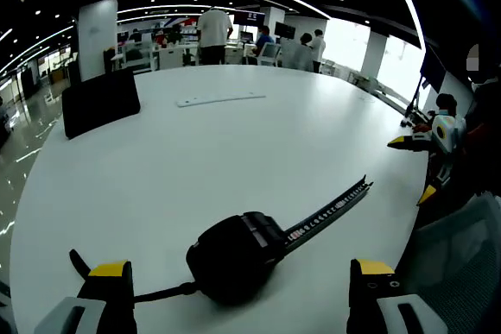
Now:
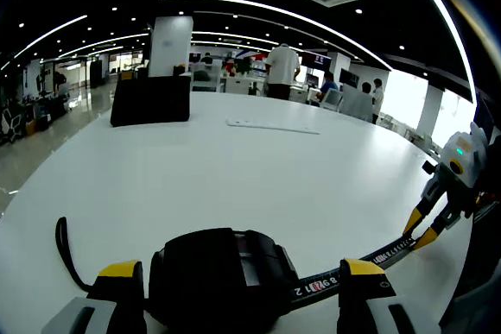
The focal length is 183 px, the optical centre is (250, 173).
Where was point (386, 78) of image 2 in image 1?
[324, 26]
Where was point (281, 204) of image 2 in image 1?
[250, 172]
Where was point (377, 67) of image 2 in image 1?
[313, 17]
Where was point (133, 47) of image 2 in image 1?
[59, 43]
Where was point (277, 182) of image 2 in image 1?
[241, 153]
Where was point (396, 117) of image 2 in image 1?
[337, 62]
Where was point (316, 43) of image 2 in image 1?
[247, 0]
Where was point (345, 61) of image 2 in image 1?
[280, 14]
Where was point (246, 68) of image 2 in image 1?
[177, 37]
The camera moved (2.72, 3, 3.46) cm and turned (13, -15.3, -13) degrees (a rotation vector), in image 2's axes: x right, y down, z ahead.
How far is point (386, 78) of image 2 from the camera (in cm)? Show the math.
Same point in image 1: (324, 26)
Lens distortion: too large to triangulate
Estimated depth ≈ 420.2 cm
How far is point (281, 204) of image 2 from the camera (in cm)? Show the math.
Same point in image 1: (250, 172)
Lens distortion: small
With the camera's turn undone = (250, 172) rotated by (-13, 15.3, 13) degrees = (296, 221)
Shift in y = 221 − 204 = 17 px
Pixels from centre = 221 − 173 = 48 px
Depth = (focal length × move down − pixels from centre × move ahead) / shift = (183 × 3 − 48 × 3.46) / 17 = (549 − 166.08) / 17 = 382.92 / 17 = 22.5 cm
